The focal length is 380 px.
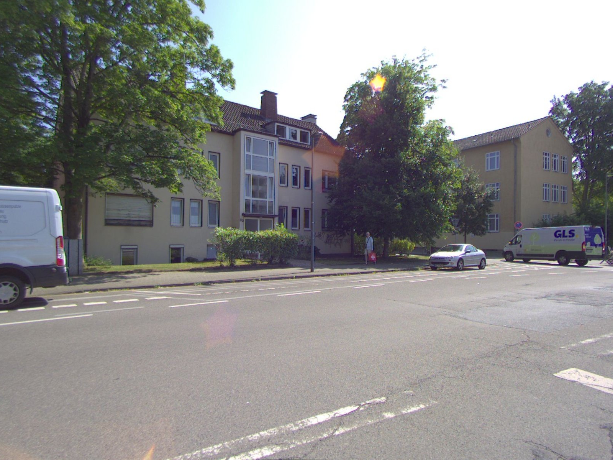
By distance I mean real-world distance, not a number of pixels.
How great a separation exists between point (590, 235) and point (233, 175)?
2312 cm

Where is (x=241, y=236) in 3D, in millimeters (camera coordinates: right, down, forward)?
(-2857, 290, 16457)

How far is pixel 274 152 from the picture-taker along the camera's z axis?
2419cm

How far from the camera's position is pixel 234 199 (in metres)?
22.7

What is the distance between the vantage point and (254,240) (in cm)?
1705

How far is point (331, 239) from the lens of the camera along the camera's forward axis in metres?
28.9

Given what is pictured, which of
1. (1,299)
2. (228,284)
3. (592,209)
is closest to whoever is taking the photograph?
(1,299)

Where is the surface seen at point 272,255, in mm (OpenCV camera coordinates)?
(-1649, 1188, 18213)

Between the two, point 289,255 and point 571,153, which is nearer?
point 289,255

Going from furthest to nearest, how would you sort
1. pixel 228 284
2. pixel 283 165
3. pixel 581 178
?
pixel 581 178, pixel 283 165, pixel 228 284

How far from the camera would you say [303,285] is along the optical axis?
450 inches

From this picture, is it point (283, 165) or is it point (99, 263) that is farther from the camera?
point (283, 165)

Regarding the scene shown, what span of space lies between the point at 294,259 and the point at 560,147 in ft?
145

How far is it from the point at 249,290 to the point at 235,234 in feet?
20.6

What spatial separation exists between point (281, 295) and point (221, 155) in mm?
15305

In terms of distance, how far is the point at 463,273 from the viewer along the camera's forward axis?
1611cm

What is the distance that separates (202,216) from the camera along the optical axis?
2194 centimetres

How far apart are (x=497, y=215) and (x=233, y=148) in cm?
3532

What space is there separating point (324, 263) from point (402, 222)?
8211mm

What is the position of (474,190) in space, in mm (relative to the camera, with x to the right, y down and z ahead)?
(18163, -4097, 42040)

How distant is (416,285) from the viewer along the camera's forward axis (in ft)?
39.0

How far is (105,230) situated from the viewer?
18.5 m

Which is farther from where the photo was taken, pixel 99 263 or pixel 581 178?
pixel 581 178
